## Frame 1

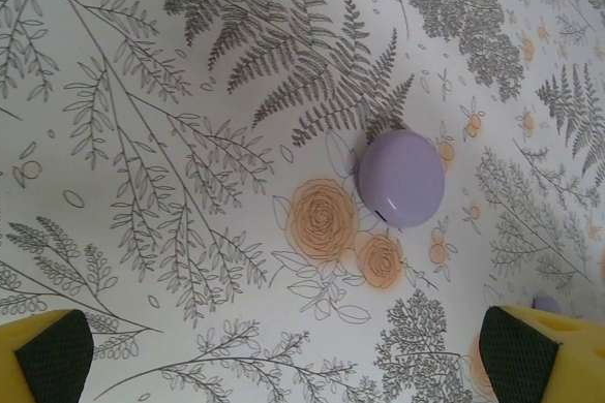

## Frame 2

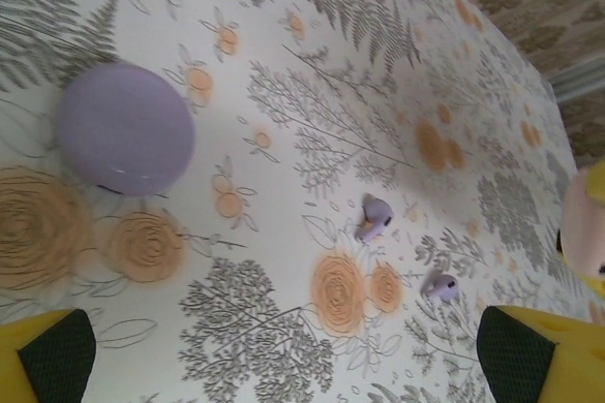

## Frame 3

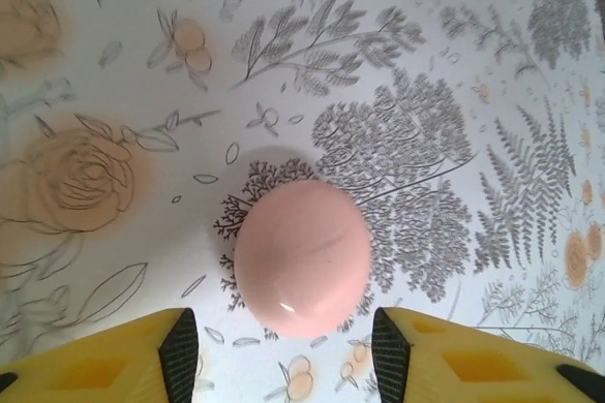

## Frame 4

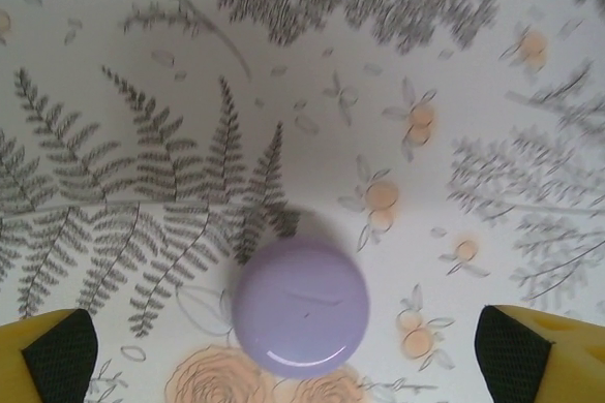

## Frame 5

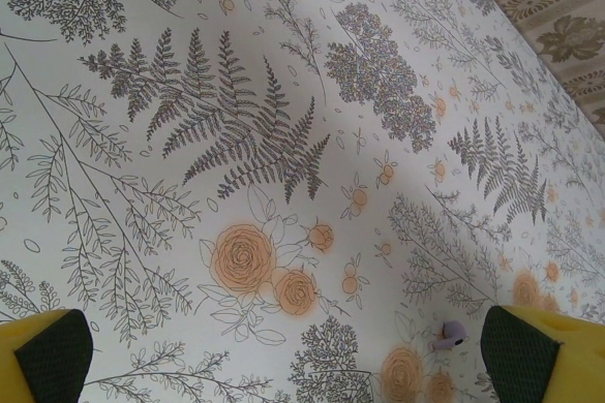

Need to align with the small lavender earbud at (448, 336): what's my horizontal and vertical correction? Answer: 0.127 m right; 0.167 m down.
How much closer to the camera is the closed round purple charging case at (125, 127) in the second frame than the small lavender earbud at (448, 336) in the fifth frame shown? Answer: 0.167 m.
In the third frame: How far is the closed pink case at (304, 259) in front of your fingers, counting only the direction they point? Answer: 0.027 m.
